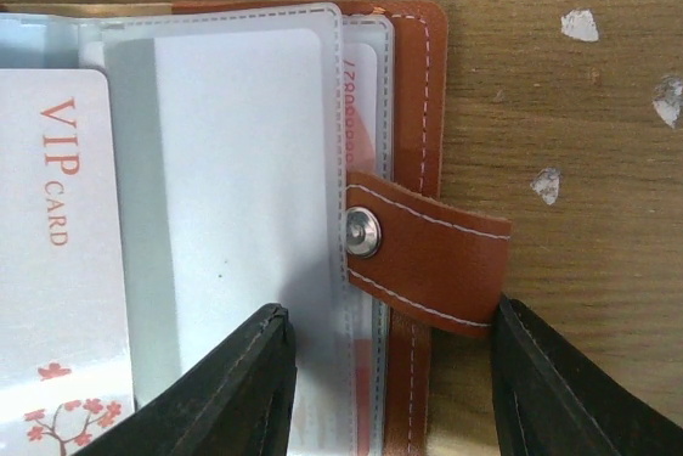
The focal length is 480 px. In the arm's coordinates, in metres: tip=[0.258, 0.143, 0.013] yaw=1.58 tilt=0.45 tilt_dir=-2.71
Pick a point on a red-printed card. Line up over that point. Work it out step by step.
Red-printed card: at (360, 103)
Where the gripper would land: (393, 329)
Error right in the picture ≈ -0.005 m
Error up in the picture ≈ 0.045 m
Picture right, in the arm's axes = (cos(yaw), sin(yaw)) = (cos(1.58), sin(1.58)) = (-0.009, 1.000)
Picture up, in the arm's axes = (-sin(yaw), cos(yaw)) = (-1.000, -0.009)
Move = error right · picture right + error up · picture up = -0.005 · (-0.009, 1.000) + 0.045 · (-1.000, -0.009) = (-0.045, -0.005) m
New position = tip + move = (0.258, 0.143) + (-0.045, -0.005) = (0.213, 0.138) m
Distance to move = √((-0.045)² + (-0.005)²) = 0.045 m
Lined up to begin with (within 0.02 m)? 0.045 ≥ 0.02, so no
